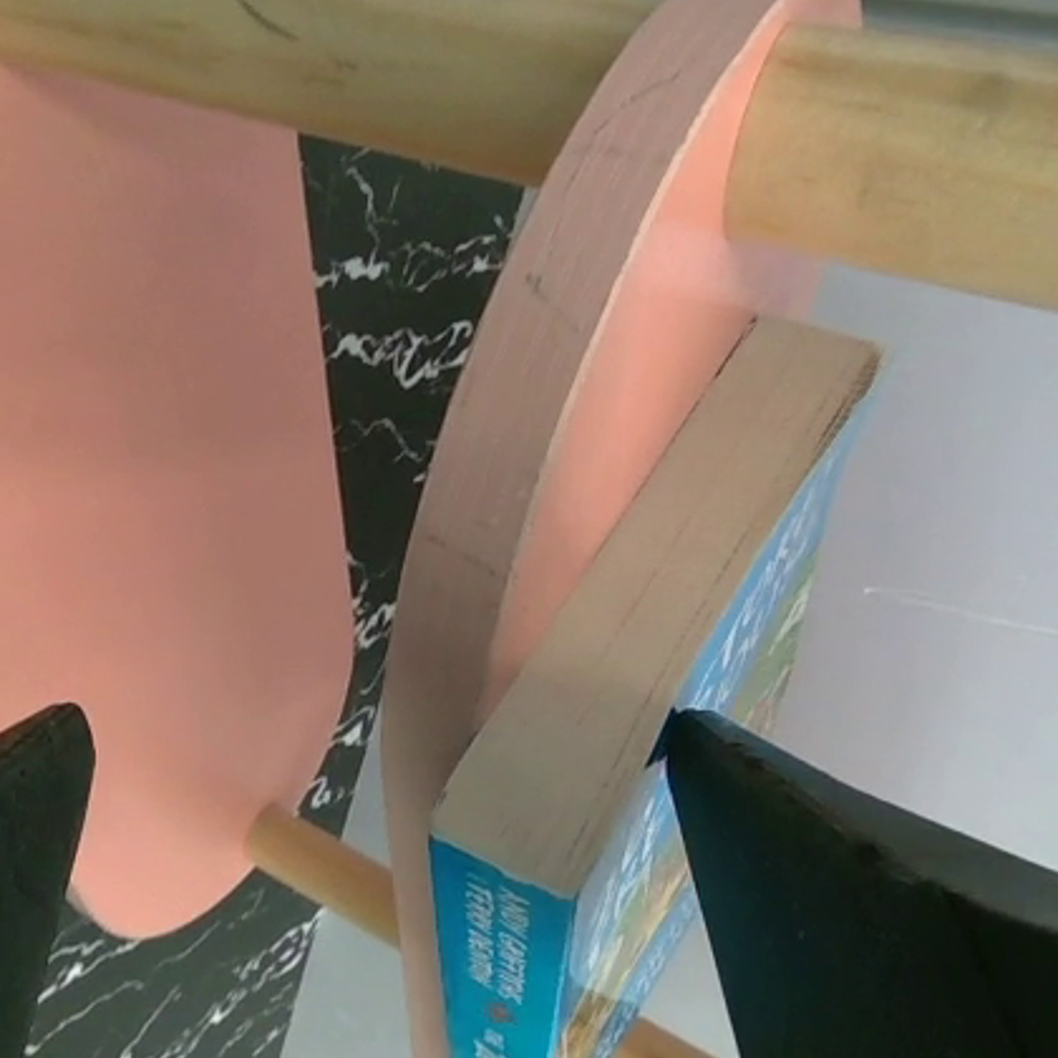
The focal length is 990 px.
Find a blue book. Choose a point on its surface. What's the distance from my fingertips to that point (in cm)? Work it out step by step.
Where the fingertips would meet: at (384, 736), depth: about 14.9 cm
Blue book: at (563, 895), depth: about 12.2 cm
Ahead = object depth - fingertip depth = 12.2 - 14.9 = -2.7 cm
Right of the fingertips: about 2.3 cm
Down from the fingertips: about 1.6 cm
Total distance = sqrt(ahead^2 + right^2 + down^2) = sqrt((-2.7)^2 + 2.3^2 + 1.6^2) = 3.9 cm
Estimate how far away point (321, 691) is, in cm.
49.6
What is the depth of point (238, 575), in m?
0.383
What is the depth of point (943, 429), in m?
0.456
